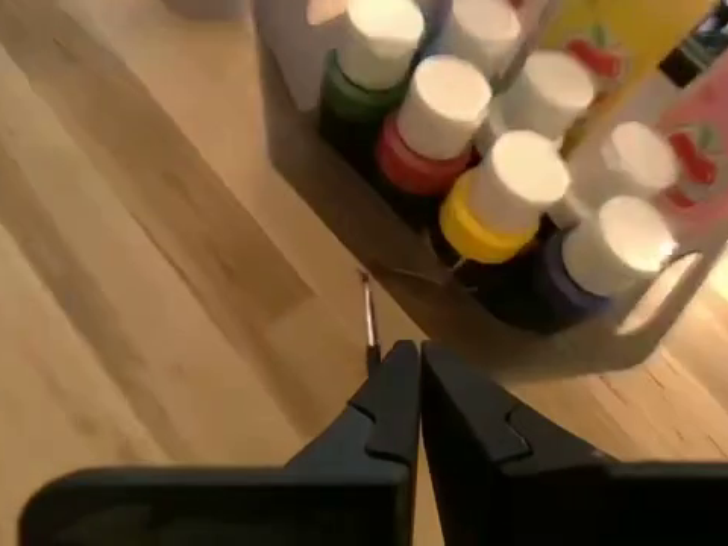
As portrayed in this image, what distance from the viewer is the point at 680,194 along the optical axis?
17.4 cm

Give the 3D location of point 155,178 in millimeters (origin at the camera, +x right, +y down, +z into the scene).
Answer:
(-99, -45, 237)

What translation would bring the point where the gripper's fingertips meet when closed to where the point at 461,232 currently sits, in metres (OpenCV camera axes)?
(0.019, -0.032, 0.057)

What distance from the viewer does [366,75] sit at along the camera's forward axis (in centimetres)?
16.8

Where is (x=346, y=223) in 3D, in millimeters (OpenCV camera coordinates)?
(-8, -25, 250)

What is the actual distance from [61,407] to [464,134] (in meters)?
0.179

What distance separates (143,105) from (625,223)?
229 millimetres

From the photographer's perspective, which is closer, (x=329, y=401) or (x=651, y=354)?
(x=329, y=401)

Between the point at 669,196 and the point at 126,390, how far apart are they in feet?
0.724

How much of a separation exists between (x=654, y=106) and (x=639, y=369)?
20.1cm

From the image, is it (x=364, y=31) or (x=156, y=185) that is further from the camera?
(x=156, y=185)

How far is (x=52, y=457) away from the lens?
0.182 metres

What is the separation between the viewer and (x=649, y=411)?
0.804ft

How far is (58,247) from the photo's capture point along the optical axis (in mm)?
213

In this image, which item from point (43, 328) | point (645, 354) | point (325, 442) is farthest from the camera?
point (645, 354)

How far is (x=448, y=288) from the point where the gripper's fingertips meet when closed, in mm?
142

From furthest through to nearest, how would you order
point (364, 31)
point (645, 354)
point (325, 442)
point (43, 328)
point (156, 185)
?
point (645, 354) > point (156, 185) > point (43, 328) > point (364, 31) > point (325, 442)

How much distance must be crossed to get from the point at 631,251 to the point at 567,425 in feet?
0.390

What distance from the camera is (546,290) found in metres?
0.167

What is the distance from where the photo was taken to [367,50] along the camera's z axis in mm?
161

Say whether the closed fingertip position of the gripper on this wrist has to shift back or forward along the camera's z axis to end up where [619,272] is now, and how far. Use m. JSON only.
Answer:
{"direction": "forward", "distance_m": 0.038}

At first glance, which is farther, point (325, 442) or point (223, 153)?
point (223, 153)

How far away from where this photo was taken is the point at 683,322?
27.4 centimetres

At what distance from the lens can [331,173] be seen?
26.0 cm

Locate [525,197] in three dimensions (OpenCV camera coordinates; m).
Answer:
(0.049, -0.023, 0.147)

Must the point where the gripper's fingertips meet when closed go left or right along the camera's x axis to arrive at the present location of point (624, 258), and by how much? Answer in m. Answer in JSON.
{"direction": "right", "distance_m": 0.064}
